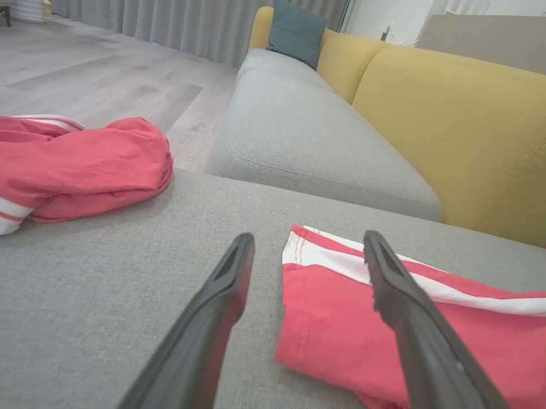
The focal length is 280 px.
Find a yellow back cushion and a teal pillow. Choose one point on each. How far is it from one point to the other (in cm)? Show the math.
Yellow back cushion: at (513, 138), depth ≈ 59.1 cm
Teal pillow: at (298, 26), depth ≈ 231.9 cm
Offset in the image plane ≈ 153.4 cm
Depth offset = 231.9 - 59.1 = 172.8 cm
Distance = √(offset in the image plane² + depth offset²) = √(153.4² + 172.8²) = 231.1 cm
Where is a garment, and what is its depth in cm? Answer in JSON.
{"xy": [528, 333], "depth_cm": 23.1}
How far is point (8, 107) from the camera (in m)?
1.021
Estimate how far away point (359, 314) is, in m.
0.204
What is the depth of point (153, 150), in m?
0.279
